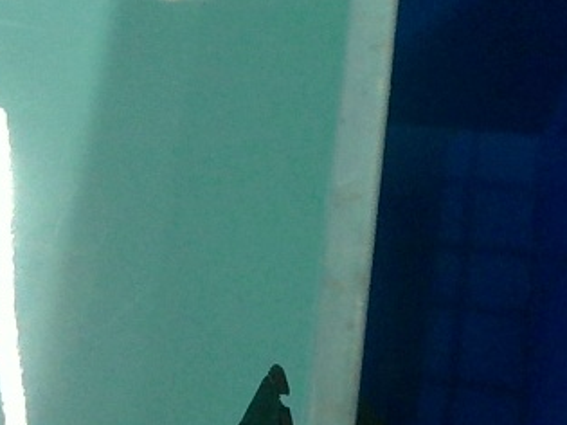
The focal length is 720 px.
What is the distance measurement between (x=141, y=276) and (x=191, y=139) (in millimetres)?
34

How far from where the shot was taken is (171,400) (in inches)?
6.04

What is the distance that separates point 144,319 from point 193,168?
0.036 m

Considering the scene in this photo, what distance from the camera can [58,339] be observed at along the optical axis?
0.161m

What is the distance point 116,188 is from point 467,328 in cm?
20.9

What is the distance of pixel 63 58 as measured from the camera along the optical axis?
0.575 ft

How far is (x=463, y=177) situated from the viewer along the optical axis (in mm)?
352

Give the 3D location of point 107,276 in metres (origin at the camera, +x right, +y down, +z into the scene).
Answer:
(-0.041, 0.015, 0.163)

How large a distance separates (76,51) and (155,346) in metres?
0.075

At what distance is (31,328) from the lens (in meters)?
0.162

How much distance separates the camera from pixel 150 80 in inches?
6.73

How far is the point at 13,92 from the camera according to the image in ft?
0.577

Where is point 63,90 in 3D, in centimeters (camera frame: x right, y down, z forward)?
(-5.4, -3.0, 17.4)

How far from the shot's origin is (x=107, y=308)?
6.33 inches

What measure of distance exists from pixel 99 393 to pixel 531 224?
0.240 metres

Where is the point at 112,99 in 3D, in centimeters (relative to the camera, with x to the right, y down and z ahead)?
(-4.1, -2.7, 17.2)

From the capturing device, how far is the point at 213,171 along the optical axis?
164mm

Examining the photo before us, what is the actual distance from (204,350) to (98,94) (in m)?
0.067
